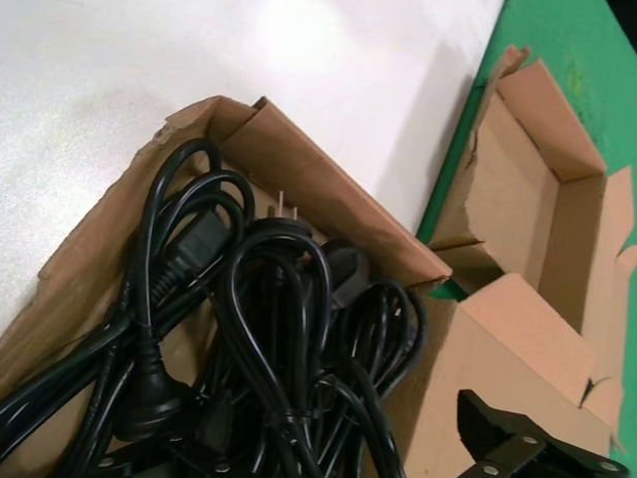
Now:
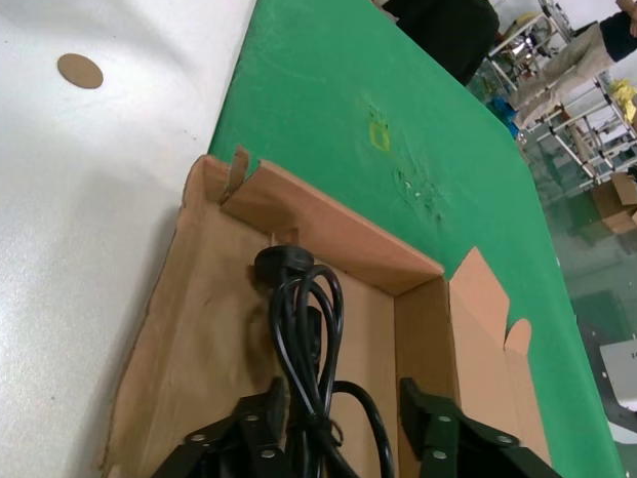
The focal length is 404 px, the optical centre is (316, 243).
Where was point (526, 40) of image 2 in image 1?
out of view
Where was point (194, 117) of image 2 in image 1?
[481, 28]
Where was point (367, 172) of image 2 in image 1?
hidden
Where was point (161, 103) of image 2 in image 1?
[469, 14]
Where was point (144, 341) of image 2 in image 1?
[484, 116]
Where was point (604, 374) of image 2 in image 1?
out of view
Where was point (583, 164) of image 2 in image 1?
out of view
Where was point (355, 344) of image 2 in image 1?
[535, 193]
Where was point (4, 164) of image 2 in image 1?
[414, 23]
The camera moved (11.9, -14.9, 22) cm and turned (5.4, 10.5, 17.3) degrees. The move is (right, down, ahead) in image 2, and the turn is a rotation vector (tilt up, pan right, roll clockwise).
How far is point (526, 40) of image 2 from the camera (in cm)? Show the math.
Same point in image 1: out of view, so can't triangulate
Depth ≈ 386.1 cm
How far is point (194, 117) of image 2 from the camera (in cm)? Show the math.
Same point in image 1: (481, 28)
Lens distortion: small
Without the rotation = (481, 28) rotated by (-5.4, -10.5, -17.3) degrees = (337, 57)
Parallax in x = 337 - 194 = 143 px
Pixels from centre = 337 - 316 = 21 px
Depth = (focal length * move right - pixels from centre * move ahead) / parallax = (404 * 11.9 - 21 * 22) / 143 = (4807.6 - 462) / 143 = 4345.6 / 143 = 30.4 cm
